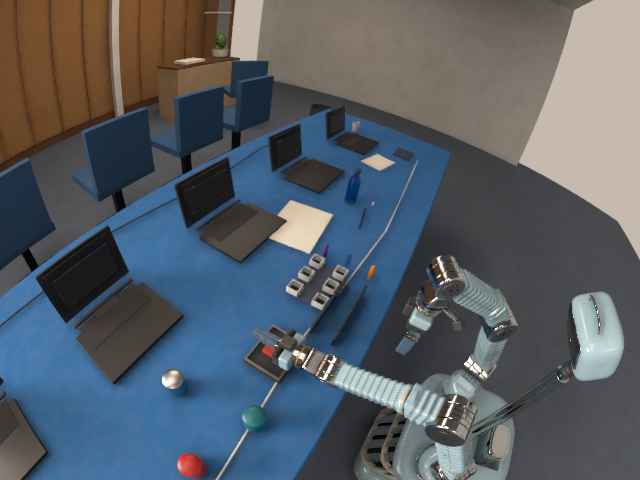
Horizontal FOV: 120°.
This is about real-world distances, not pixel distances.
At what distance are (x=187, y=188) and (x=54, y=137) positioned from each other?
4069mm

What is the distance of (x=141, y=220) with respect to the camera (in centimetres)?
119.9

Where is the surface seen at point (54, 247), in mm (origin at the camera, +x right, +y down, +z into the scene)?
(-2174, 61, 1841)

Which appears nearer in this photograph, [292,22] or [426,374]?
[426,374]

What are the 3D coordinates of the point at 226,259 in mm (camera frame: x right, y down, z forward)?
(-354, 74, 1119)

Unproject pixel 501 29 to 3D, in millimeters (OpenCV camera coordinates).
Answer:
(3205, -3717, 3826)

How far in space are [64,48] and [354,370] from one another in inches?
197.47

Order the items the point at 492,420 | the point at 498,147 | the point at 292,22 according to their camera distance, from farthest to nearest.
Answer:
the point at 292,22, the point at 498,147, the point at 492,420

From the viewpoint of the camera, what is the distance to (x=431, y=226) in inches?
112.20

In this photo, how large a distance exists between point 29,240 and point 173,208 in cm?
102.2

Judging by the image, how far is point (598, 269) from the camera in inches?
113.17

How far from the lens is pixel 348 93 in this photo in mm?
5969

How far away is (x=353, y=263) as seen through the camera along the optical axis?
1.213 metres

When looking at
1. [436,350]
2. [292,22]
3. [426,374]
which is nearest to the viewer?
[426,374]

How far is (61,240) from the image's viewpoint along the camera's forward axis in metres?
1.912

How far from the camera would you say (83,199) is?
2338 millimetres

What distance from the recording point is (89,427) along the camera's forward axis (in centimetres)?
55.0

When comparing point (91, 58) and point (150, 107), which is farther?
point (150, 107)

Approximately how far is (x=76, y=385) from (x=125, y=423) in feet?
0.677

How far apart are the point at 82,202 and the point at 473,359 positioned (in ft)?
10.594

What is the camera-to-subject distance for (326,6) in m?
5.034

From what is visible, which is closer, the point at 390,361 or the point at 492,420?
the point at 492,420

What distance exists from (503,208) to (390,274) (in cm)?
316.6
